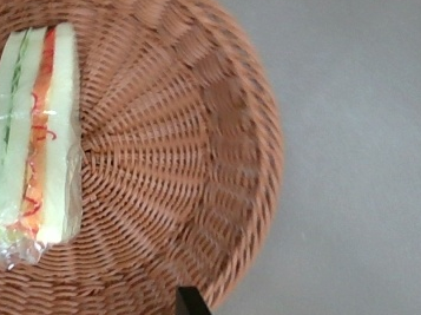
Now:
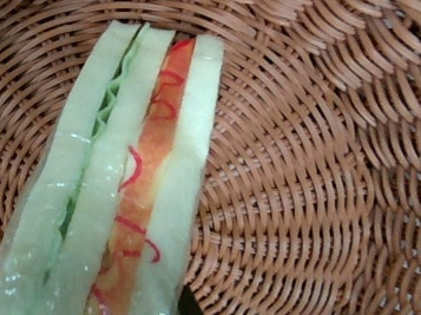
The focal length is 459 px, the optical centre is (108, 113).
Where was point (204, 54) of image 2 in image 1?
[62, 34]
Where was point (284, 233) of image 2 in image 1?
[153, 122]
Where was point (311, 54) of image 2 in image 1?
[131, 14]
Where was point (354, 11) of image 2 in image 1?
out of view
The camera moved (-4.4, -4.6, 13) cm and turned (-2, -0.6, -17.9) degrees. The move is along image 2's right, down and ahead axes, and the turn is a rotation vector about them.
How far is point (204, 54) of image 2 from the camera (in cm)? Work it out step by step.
Same point in image 1: (62, 34)
Lens distortion: small
Corrected for the turn = (62, 34) rotated by (2, 0.6, 17.9) degrees = (96, 8)
Parallax in x = 96 - 204 = -108 px
Pixels from centre = 96 - 108 = -12 px
Depth = (focal length · move right - pixels from centre · move ahead) / parallax = (459 · (-4.4) - (-12) · 13) / (-108) = (-2019.6 - (-156)) / (-108) = -1863.6 / (-108) = 17.3 cm
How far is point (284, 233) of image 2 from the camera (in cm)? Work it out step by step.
Same point in image 1: (153, 122)
Lens distortion: small
Corrected for the turn = (153, 122) rotated by (2, 0.6, 17.9) degrees = (155, 120)
Parallax in x = 155 - 284 = -129 px
Pixels from centre = 155 - 108 = 47 px
Depth = (focal length · move right - pixels from centre · move ahead) / parallax = (459 · (-4.4) - 47 · 13) / (-129) = (-2019.6 - 611) / (-129) = -2630.6 / (-129) = 20.4 cm
